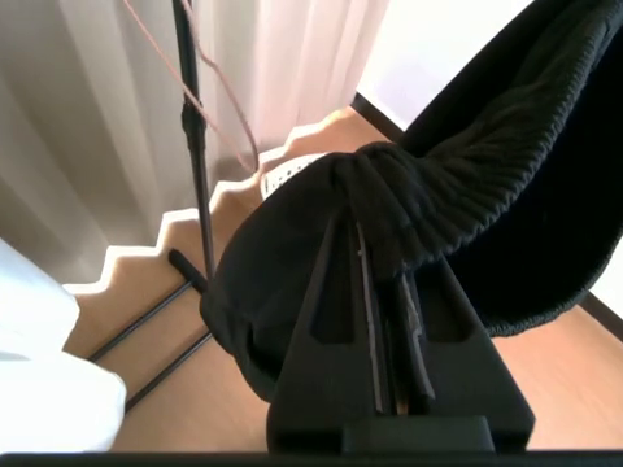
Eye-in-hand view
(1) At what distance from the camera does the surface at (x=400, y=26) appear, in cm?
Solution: It's 141.7 cm away.
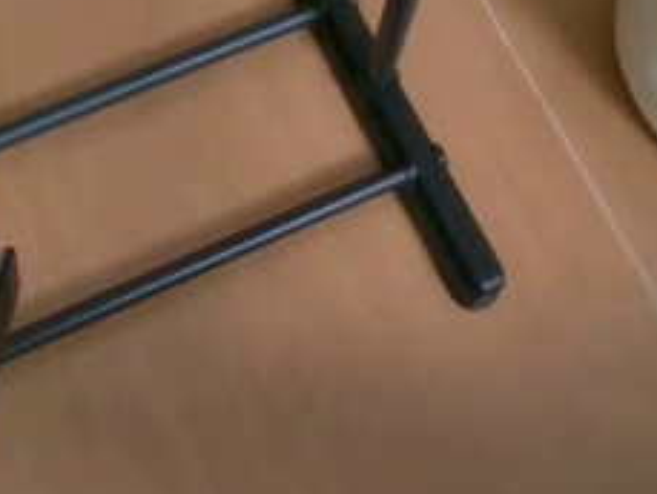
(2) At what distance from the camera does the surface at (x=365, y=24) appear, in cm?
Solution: It's 83.4 cm away.
